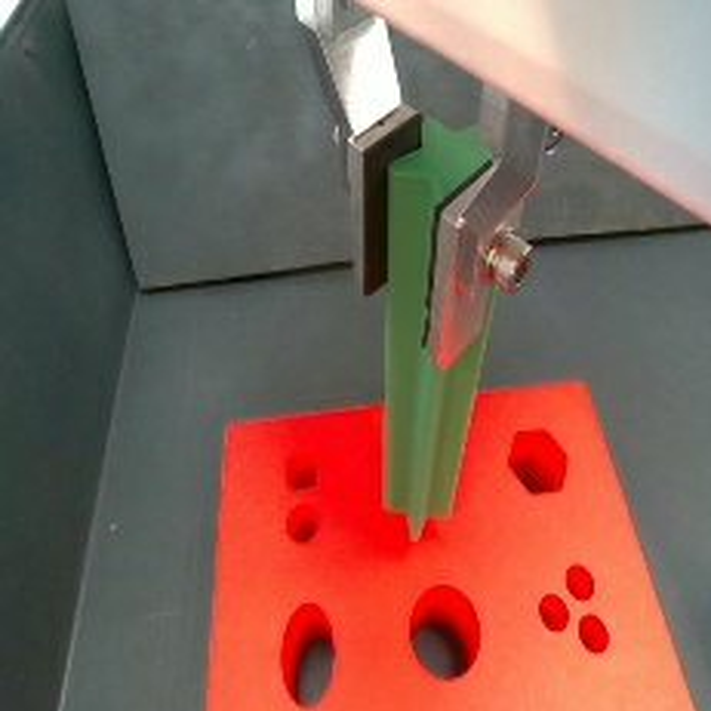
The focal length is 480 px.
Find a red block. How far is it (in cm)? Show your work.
Location: (574, 678)
Edges: (216, 586), (650, 586)
Size in the image = 650 - 216 = 434 px
Actual size ~ 22.8 cm
Distance from the camera = focal length * actual size / size in the image = 480 * 22.8 / 434 = 25.2 cm
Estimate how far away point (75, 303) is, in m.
0.340
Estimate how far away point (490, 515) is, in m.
0.270
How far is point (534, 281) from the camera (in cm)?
42.2
